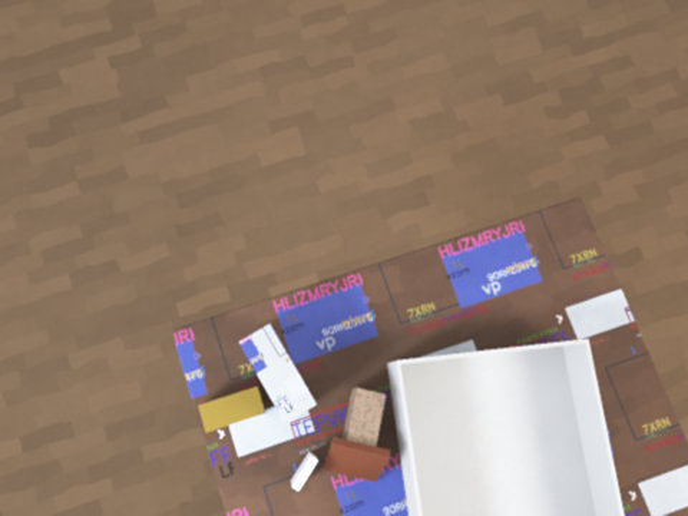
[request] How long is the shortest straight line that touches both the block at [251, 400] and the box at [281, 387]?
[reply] ~0.4 inches
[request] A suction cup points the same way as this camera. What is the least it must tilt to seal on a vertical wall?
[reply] ~77 degrees
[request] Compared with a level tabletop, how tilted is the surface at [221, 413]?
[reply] ~0 degrees
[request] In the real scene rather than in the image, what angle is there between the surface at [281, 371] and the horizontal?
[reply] ~0 degrees
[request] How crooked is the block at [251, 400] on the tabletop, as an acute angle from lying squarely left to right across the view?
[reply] ~19 degrees
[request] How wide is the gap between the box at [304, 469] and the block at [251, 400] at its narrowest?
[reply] ~3.6 inches
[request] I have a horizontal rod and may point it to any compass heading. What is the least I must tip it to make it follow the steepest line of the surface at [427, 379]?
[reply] ~0 degrees
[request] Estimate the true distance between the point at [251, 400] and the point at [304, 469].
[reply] ~5.1 inches
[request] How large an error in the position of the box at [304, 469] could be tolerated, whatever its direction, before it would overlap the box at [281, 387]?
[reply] ~2.4 inches
